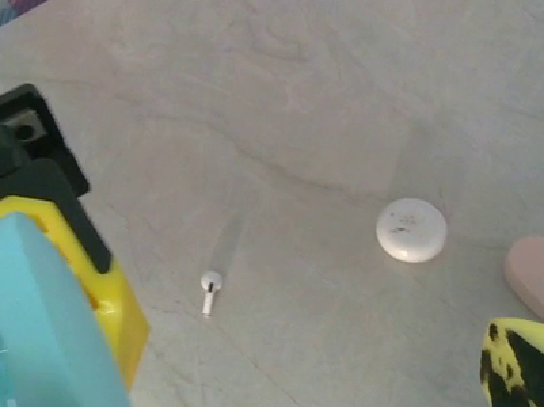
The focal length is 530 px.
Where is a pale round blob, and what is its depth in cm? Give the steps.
Location: (413, 227)
Edge pixels: (376, 230), (447, 230)
Apparent span = 447 - 376 = 71 px
Physical span ≈ 4.9 cm
Distance = focal length · physical span / apparent span = 530 · 4.9 / 71 = 36.6 cm
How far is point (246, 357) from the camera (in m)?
0.37
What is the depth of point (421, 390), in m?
0.34
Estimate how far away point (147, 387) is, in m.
0.37
